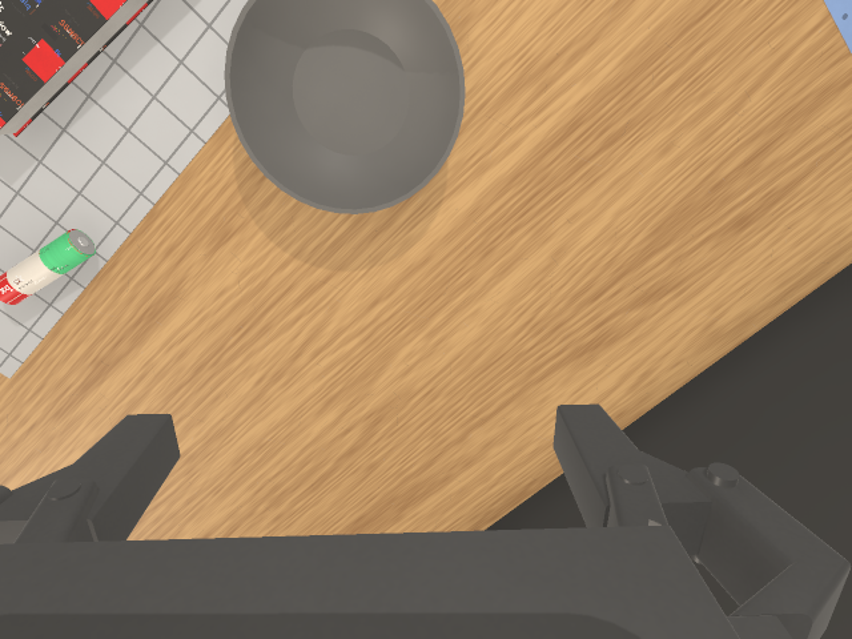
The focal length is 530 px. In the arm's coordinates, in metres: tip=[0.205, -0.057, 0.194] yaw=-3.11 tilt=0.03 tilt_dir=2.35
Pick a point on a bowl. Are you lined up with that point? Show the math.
Bowl: pixel (345, 97)
Spot straight below the gripper: (387, 207)
Error right in the image: about -0.026 m
Error up in the image: about 0.063 m
Image right, in the arm's axes = (cos(yaw), sin(yaw)) = (cos(-3.11), sin(-3.11)) = (-1.000, -0.032)
Image up, in the arm's axes = (-sin(yaw), cos(yaw)) = (0.032, -1.000)
Move = error right * image right + error up * image up = -0.026 * (-1.000, -0.032) + 0.063 * (0.032, -1.000) = (0.028, -0.062) m
Target = tip + move = (0.205, -0.057) + (0.028, -0.062) = (0.233, -0.119) m
Distance to move = sqrt(0.028^2 + (-0.062)^2) = 0.068 m
Lined up (within 0.02 m)? 0.068 >= 0.02, so no
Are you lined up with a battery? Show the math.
Battery: pixel (45, 266)
Spot straight below the gripper: (387, 207)
Error right in the image: about -0.229 m
Error up in the image: about -0.041 m
Image right, in the arm's axes = (cos(yaw), sin(yaw)) = (cos(-3.11), sin(-3.11)) = (-1.000, -0.032)
Image up, in the arm's axes = (-sin(yaw), cos(yaw)) = (0.032, -1.000)
Move = error right * image right + error up * image up = -0.229 * (-1.000, -0.032) + (-0.041) * (0.032, -1.000) = (0.228, 0.048) m
Target = tip + move = (0.205, -0.057) + (0.228, 0.048) = (0.433, -0.009) m
Distance to move = sqrt(0.228^2 + 0.048^2) = 0.233 m
Lined up (within 0.02 m)? 0.233 >= 0.02, so no
